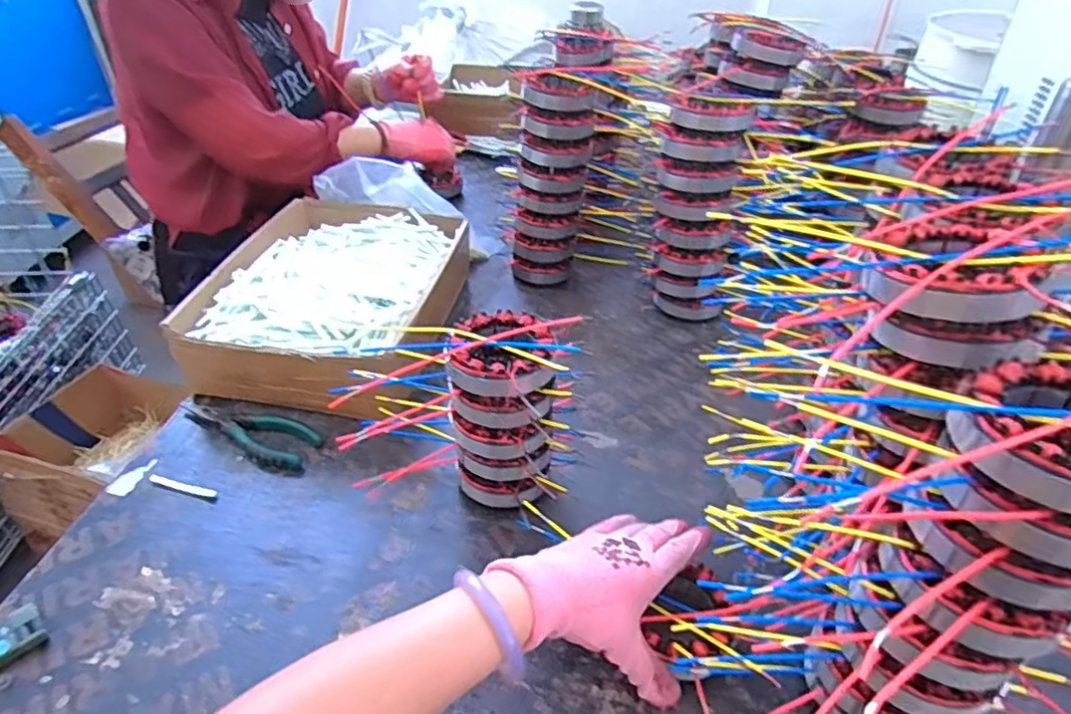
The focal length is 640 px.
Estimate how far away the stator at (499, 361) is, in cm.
50.6
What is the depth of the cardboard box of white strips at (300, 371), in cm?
75.7
